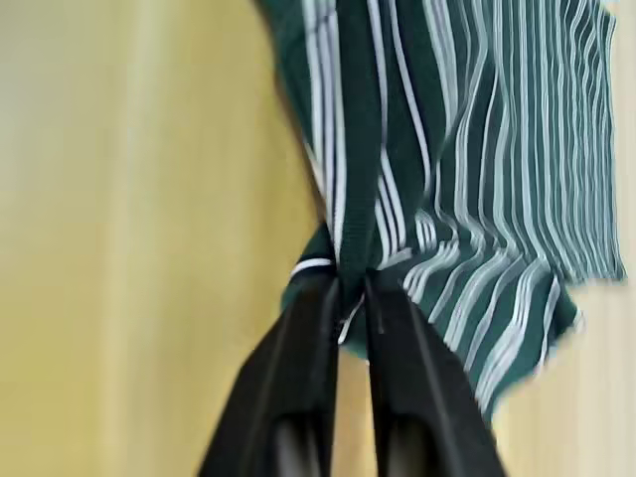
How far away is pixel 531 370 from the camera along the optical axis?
18.7cm

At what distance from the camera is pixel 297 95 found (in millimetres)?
116

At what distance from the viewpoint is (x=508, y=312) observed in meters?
0.171

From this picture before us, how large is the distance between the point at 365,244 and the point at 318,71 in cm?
6.9

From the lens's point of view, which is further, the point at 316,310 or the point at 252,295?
the point at 252,295

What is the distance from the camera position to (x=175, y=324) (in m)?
0.098

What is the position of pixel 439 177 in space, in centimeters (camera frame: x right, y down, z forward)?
(5.7, -3.9, 15.2)

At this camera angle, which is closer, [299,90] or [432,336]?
[432,336]

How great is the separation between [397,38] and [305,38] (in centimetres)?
4.0

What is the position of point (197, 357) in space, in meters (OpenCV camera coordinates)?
(-0.043, 0.034, 0.101)

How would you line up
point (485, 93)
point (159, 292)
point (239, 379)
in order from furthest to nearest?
point (485, 93) → point (159, 292) → point (239, 379)

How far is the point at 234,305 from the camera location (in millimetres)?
106

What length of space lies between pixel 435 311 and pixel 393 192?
6.1 cm

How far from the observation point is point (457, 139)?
157mm

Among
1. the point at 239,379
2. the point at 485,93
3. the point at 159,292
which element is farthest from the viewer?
the point at 485,93

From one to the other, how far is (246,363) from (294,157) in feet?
0.271

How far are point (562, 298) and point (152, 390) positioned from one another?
0.242 metres

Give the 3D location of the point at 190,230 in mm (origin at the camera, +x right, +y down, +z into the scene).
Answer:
(-45, -8, 100)

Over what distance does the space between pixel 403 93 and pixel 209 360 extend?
0.129 m

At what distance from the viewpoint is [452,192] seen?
159 mm

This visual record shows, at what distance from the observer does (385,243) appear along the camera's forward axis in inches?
5.07

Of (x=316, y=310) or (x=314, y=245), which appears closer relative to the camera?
(x=316, y=310)

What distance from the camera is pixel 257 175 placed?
0.363 feet
